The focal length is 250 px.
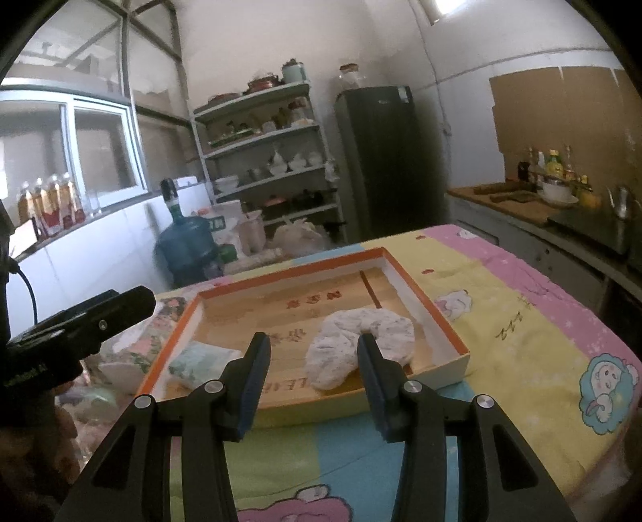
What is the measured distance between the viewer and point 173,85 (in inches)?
58.43

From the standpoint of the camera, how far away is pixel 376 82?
5.919 feet

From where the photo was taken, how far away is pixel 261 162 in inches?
78.07

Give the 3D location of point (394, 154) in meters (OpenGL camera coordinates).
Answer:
(0.586, 0.896, -1.623)

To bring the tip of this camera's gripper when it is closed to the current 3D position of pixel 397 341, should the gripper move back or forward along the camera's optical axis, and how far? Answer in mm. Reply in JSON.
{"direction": "forward", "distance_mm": 64}

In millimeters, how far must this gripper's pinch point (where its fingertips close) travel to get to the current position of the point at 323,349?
84

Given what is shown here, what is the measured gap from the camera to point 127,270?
2.384 feet

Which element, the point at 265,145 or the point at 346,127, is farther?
the point at 265,145

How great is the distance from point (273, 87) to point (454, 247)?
1896 mm

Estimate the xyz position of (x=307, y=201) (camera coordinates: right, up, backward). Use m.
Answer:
(-0.064, 0.599, -1.973)

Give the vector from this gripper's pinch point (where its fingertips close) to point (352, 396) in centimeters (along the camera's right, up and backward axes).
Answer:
(2.4, -4.5, -2.2)

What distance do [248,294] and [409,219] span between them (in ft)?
5.821

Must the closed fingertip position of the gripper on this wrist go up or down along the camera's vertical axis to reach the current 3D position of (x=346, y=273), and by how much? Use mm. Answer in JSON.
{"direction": "up", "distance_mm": 38}

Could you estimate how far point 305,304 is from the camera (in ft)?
1.042

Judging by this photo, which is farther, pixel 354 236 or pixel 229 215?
pixel 354 236

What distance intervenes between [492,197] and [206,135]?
7.168 feet

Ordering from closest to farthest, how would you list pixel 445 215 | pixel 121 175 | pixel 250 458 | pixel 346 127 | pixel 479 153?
pixel 250 458 < pixel 121 175 < pixel 479 153 < pixel 346 127 < pixel 445 215

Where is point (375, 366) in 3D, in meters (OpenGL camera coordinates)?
(0.023, -0.036, -0.091)

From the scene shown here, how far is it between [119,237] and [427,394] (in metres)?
1.011

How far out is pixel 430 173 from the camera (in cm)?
185.9

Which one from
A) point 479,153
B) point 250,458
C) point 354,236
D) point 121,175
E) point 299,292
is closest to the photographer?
point 250,458

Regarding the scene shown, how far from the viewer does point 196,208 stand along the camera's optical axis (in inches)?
59.57

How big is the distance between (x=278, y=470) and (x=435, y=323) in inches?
7.10

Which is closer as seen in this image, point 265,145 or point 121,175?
point 121,175

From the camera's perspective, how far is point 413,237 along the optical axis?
0.443 metres

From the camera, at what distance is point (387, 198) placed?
1768 mm

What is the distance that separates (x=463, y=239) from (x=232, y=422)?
44.5 cm
